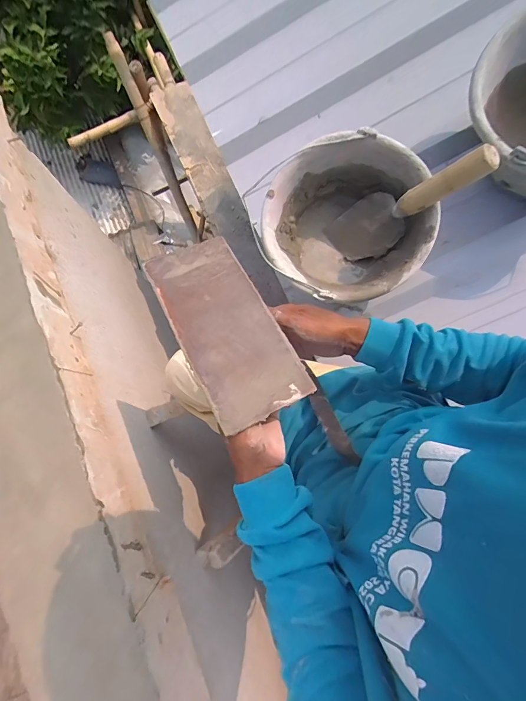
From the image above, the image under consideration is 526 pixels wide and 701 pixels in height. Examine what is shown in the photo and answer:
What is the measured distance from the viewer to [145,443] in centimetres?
79.4

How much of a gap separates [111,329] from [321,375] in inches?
19.81

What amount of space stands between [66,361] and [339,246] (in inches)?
18.94

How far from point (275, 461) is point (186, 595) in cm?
41.5

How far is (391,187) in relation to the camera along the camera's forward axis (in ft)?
1.86

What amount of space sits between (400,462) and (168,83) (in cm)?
246.9

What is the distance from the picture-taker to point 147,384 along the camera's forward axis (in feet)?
2.91

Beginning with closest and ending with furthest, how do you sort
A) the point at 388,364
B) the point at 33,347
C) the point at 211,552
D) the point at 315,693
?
the point at 315,693
the point at 388,364
the point at 33,347
the point at 211,552

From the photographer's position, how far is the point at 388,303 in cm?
63.9

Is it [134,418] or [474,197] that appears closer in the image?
[474,197]

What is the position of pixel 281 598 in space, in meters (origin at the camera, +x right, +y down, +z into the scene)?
(0.017, 0.229, 0.334)

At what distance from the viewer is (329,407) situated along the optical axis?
507 mm

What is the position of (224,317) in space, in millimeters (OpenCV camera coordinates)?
(-41, -35, 385)

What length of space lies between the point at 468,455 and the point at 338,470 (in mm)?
224

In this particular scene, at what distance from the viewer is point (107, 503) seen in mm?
496

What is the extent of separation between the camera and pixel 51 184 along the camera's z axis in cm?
83.5

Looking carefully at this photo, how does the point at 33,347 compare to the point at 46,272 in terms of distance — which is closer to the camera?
the point at 33,347

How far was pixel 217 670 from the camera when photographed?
0.60 metres

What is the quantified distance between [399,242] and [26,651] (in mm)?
743

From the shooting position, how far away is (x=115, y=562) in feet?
1.48

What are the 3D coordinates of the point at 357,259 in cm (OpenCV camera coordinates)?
(16.3, -15.8, 62.5)

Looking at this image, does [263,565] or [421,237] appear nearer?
[263,565]

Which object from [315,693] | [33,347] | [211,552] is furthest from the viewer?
[211,552]
